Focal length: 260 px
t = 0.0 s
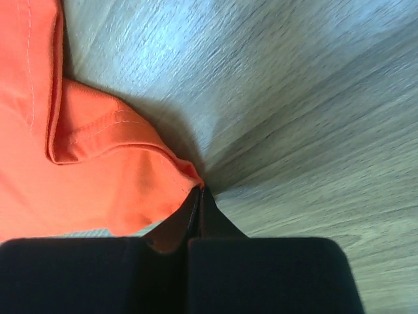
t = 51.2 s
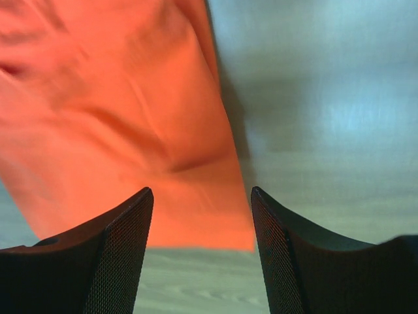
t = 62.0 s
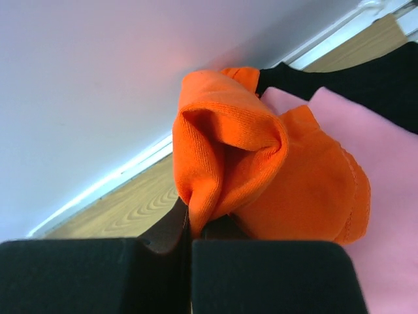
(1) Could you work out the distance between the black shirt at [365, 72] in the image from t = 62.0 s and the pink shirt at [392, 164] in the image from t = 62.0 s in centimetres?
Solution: 10.8
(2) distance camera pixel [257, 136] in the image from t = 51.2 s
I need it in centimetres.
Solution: 16.6
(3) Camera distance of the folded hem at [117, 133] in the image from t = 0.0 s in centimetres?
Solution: 12.3
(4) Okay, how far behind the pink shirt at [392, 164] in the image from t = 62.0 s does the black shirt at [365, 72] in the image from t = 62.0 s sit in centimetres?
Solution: 5.8
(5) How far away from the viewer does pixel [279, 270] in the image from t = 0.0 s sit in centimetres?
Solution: 3.1
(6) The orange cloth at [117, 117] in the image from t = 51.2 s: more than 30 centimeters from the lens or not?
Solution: no
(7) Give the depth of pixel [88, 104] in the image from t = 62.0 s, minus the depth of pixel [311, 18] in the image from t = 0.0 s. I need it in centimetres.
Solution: 18.4
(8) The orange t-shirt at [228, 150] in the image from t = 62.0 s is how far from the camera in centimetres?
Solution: 10.9
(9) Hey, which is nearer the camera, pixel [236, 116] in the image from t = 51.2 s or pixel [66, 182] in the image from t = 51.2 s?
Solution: pixel [236, 116] in the image from t = 51.2 s
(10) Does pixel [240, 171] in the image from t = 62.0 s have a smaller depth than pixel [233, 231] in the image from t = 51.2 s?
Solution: yes
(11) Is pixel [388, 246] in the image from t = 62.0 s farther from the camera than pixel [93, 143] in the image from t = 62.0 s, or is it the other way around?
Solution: pixel [93, 143] in the image from t = 62.0 s
